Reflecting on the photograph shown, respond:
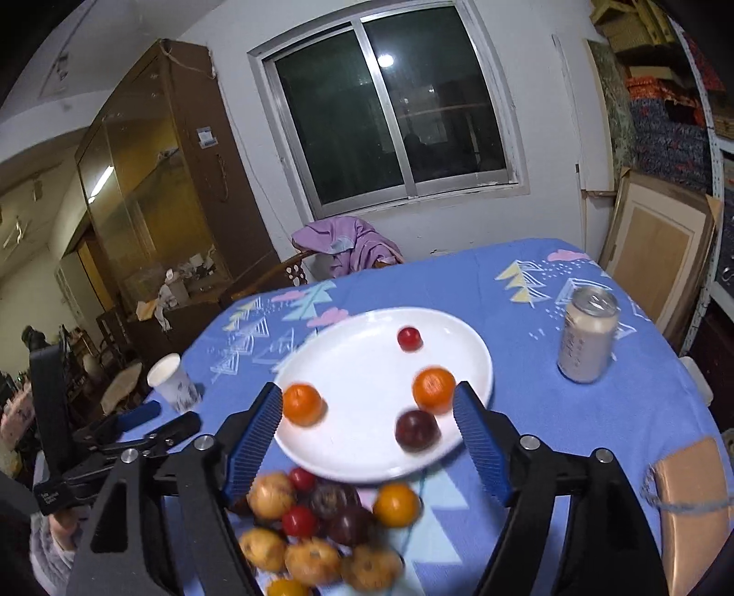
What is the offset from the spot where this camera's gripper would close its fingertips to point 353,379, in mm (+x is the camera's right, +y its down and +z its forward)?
(-21, 49, 224)

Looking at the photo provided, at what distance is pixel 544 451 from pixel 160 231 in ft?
5.743

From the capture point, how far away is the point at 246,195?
1.309 meters

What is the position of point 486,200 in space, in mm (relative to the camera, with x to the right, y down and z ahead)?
(560, -535, 1189)

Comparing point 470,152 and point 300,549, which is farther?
point 470,152

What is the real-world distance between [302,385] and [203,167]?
1.226 meters

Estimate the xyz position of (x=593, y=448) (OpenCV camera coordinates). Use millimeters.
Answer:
(207, 125, 175)

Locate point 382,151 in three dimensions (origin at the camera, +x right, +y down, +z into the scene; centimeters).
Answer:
(7.1, -83.6, 129.0)

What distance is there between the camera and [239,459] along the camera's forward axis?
77 mm

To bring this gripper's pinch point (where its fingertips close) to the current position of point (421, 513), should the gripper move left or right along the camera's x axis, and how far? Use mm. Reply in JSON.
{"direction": "right", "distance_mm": 43}

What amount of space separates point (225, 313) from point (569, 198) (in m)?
1.535

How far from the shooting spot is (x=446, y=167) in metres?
1.259

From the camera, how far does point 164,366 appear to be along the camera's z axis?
38.5 centimetres

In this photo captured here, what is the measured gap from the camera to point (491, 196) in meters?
1.172

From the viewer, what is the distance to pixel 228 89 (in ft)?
3.379

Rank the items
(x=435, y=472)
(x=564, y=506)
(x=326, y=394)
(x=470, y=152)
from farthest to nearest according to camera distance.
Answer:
(x=470, y=152) → (x=326, y=394) → (x=435, y=472) → (x=564, y=506)

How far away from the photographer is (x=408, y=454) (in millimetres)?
237

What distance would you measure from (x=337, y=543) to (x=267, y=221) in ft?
5.154

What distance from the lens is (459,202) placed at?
122.9cm

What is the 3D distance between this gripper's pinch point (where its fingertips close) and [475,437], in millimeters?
55

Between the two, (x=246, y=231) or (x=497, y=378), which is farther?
(x=246, y=231)

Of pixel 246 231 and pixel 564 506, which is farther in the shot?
pixel 246 231

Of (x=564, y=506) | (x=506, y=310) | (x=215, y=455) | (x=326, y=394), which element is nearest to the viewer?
(x=215, y=455)

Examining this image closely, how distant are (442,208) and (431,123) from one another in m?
0.455

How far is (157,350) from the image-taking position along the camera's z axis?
1379 millimetres

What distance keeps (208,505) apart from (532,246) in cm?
61.1

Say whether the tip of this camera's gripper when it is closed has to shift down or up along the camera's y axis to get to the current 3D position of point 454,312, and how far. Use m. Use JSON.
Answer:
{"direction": "up", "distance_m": 0.037}
